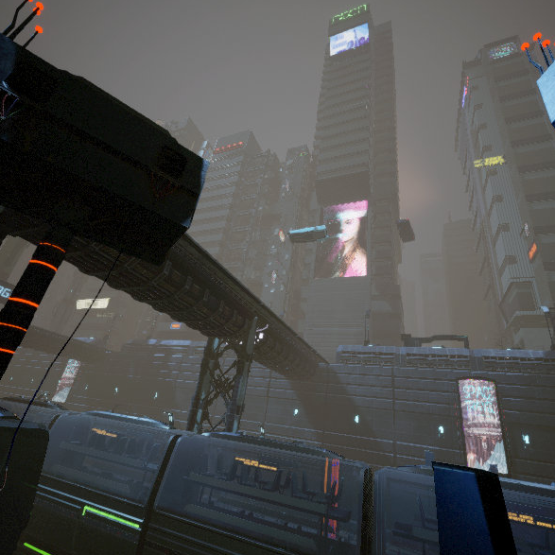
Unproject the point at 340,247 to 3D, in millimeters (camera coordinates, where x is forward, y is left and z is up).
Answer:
(70809, -14928, 7039)

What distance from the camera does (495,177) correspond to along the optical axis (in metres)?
52.4

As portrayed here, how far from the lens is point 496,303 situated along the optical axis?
51743 millimetres

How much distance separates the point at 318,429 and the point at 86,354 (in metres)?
31.0

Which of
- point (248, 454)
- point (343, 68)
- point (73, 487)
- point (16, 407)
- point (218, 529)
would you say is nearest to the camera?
point (218, 529)

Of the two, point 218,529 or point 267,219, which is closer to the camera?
point 218,529

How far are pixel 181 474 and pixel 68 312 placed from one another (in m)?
56.6

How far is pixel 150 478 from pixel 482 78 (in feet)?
286

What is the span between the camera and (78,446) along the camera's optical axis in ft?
49.1

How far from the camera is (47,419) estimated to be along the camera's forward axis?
19.2 m

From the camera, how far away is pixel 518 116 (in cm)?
5299

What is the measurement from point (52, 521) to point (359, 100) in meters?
69.0

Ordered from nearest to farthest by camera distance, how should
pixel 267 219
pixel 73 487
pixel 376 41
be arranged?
pixel 73 487
pixel 267 219
pixel 376 41

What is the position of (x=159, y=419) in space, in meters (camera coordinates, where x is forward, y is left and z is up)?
(33.90, 13.21, -15.92)

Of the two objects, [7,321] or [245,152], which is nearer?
[7,321]

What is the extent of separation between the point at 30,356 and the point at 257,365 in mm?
40478

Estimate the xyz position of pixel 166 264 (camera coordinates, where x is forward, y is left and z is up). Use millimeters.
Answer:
(12323, 4440, 520)

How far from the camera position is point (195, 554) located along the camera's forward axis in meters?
10.4

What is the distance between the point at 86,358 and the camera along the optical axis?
39.6m

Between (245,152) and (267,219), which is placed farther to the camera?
(245,152)

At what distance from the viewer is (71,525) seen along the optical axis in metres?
12.9

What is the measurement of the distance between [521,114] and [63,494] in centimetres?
7613

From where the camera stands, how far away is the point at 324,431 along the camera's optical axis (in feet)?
87.7
